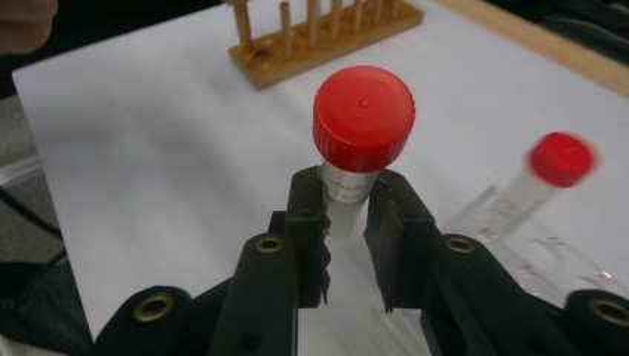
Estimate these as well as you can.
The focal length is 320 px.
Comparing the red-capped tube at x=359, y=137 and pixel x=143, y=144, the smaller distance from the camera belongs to the red-capped tube at x=359, y=137.
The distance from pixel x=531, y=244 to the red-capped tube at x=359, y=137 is 14.3 centimeters.
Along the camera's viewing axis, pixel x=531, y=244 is 15.4 centimeters out.
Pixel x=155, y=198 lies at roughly 25.9 centimeters from the camera.
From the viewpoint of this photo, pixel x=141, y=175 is 27.3 centimeters away.
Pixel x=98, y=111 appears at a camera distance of 31.9 centimeters.
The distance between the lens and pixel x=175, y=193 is 26.2 centimeters.
